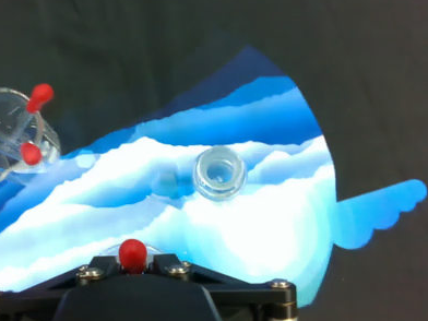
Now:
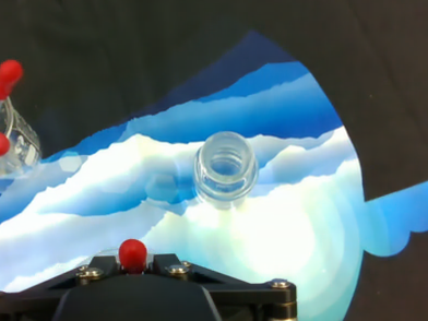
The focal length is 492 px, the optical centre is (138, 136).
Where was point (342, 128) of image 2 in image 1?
[321, 137]
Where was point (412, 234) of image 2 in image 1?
[374, 230]
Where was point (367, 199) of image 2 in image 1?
[339, 199]
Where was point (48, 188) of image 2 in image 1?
[66, 181]
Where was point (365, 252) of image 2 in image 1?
[334, 245]
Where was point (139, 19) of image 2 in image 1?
[148, 32]
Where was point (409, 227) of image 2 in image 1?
[373, 225]
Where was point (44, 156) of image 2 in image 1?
[63, 154]
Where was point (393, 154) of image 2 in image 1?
[364, 162]
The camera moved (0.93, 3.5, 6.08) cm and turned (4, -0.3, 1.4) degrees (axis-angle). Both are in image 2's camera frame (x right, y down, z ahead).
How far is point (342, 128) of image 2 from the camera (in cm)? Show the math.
Match in image 1: (321, 137)
Lens distortion: small
Corrected for the turn = (321, 137) rotated by (-4, 0.3, -1.4) degrees = (325, 167)
Parallax in y = 167 - 128 = 39 px
Pixels from centre = 167 - 136 = 31 px
Depth = (focal length * move down - pixels from centre * move ahead) / parallax = (492 * 3.5 - 31 * 6.08) / 39 = (1722 - 188.48) / 39 = 1533.52 / 39 = 39.3 cm
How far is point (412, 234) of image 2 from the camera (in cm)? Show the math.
Match in image 1: (374, 230)
Lens distortion: small
Corrected for the turn = (374, 230) rotated by (-4, 0.3, -1.4) degrees = (384, 260)
Parallax in x = 384 - 412 = -28 px
Pixels from centre = 384 - 138 = 246 px
Depth = (focal length * move right - pixels from centre * move ahead) / parallax = (492 * 0.93 - 246 * 6.08) / (-28) = (457.56 - 1495.68) / (-28) = -1038.12 / (-28) = 37.1 cm
